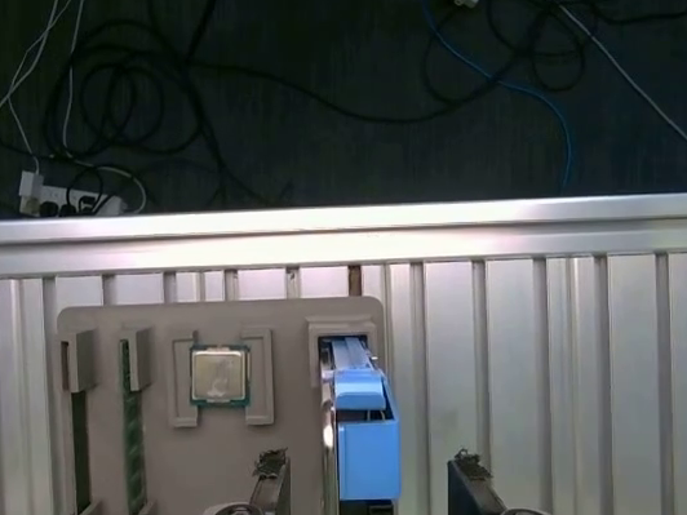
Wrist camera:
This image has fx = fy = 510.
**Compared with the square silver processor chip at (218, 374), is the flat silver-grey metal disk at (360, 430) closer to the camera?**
yep

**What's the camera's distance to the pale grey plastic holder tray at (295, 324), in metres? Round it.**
roughly 0.32 metres

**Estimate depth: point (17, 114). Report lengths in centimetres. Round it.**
roughly 112 centimetres

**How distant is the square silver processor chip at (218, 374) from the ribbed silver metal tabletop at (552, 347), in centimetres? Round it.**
roughly 21 centimetres

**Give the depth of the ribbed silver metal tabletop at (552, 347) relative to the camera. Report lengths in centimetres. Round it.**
roughly 33 centimetres

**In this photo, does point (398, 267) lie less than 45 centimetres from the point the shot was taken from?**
yep

